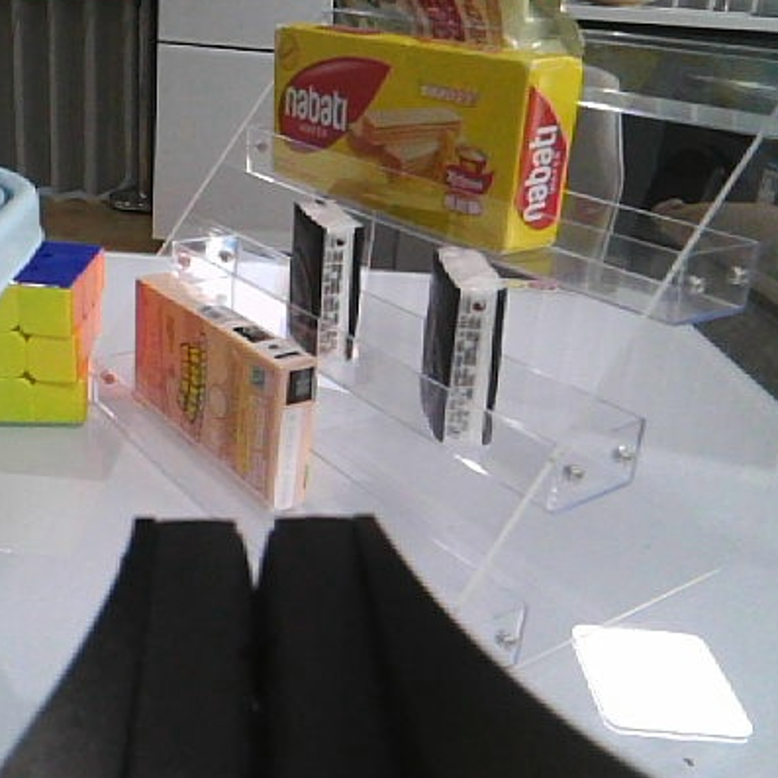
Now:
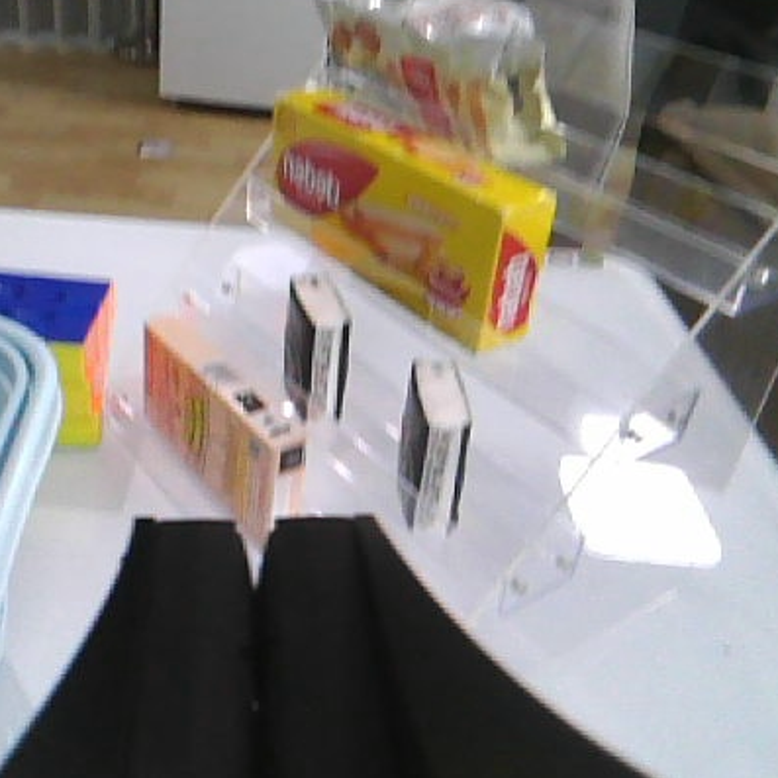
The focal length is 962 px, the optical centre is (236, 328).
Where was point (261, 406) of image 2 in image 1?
[265, 337]
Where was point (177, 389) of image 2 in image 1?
[171, 343]
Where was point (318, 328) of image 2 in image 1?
[327, 236]
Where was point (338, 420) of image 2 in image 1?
[349, 357]
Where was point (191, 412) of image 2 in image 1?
[186, 366]
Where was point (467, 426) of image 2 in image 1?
[502, 291]
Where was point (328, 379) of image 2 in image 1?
[339, 300]
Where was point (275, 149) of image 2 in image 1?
[276, 94]
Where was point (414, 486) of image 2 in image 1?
[443, 381]
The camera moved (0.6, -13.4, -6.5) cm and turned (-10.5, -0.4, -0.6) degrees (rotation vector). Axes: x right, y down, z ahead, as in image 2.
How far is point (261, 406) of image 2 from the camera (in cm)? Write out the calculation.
Same point in image 1: (265, 337)
Lens distortion: small
With the camera's turn undone = (265, 337) rotated by (10.5, 0.4, 0.6) degrees = (273, 159)
Shift in y = 159 − 406 = -247 px
Pixels from centre = 159 − 328 = -169 px
Depth = (focal length × move down − pixels from centre × move ahead) ÷ shift = (962 × (-13.4) − (-169) × (-6.5)) ÷ (-247) = (-12890.8 − 1098.5) ÷ (-247) = -13989.3 ÷ (-247) = 56.6 cm
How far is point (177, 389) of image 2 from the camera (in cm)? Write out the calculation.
Same point in image 1: (171, 343)
Lens distortion: small
With the camera's turn undone = (171, 343) rotated by (10.5, 0.4, 0.6) degrees = (178, 165)
Shift in y = 165 − 389 = -224 px
Pixels from centre = 165 − 328 = -163 px
Depth = (focal length × move down − pixels from centre × move ahead) ÷ shift = (962 × (-13.4) − (-163) × (-6.5)) ÷ (-224) = (-12890.8 − 1059.5) ÷ (-224) = -13950.3 ÷ (-224) = 62.3 cm
